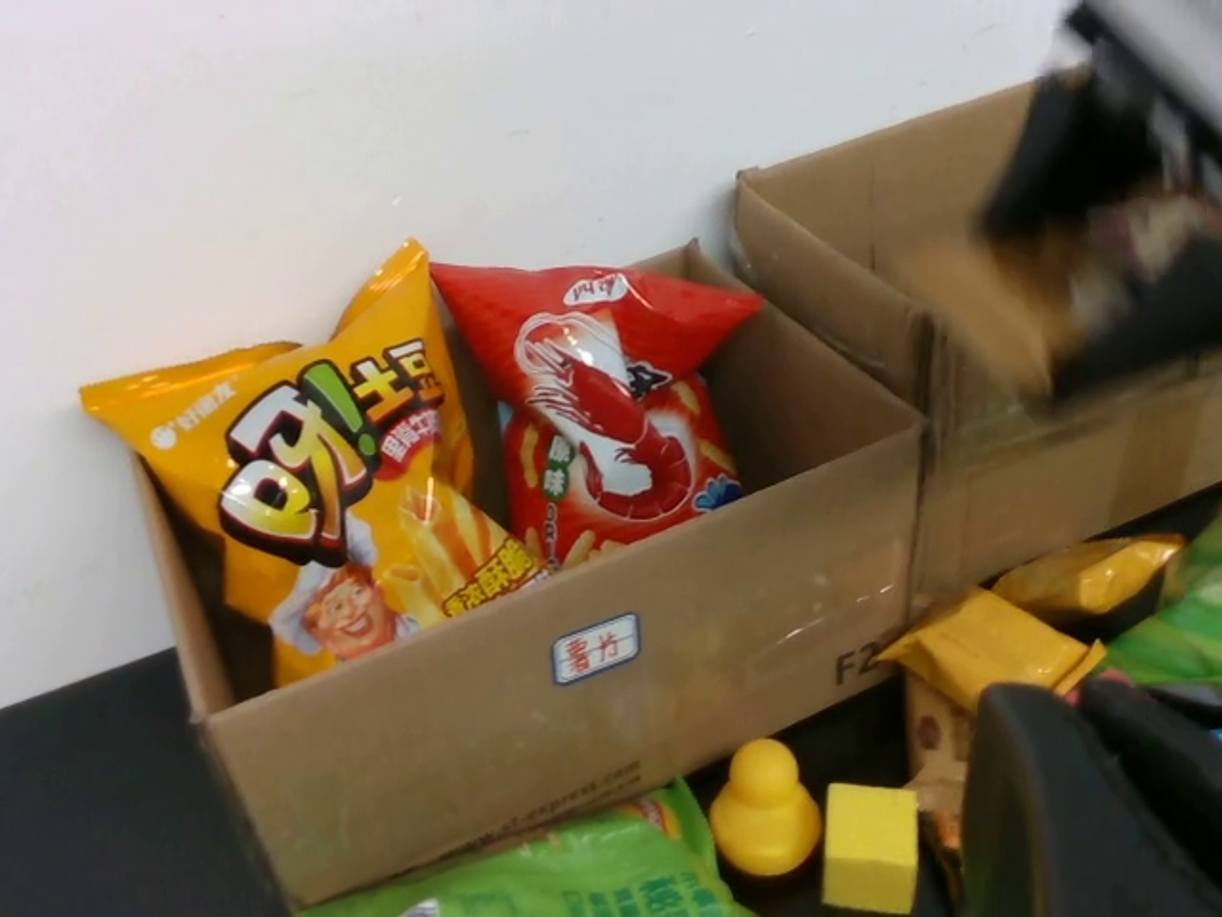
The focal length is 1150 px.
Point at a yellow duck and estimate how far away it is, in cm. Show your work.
Location: (764, 812)
Edge pixels: (713, 833), (806, 790)
Span in pixels = √((806 - 713)² + (833 - 790)²) = 102 px
Physical span ≈ 4.6 cm
Distance from the camera = focal length × physical span / span in pixels = 1150 × 4.6 / 102 = 51.9 cm
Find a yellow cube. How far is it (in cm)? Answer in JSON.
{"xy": [873, 845], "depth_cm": 47.7}
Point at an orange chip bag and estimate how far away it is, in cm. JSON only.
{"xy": [335, 505], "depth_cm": 50.9}
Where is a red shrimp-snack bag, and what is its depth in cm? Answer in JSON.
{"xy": [611, 409], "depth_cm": 55.0}
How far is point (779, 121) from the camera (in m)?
0.654
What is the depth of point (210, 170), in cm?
52.6
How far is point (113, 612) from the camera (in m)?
0.620
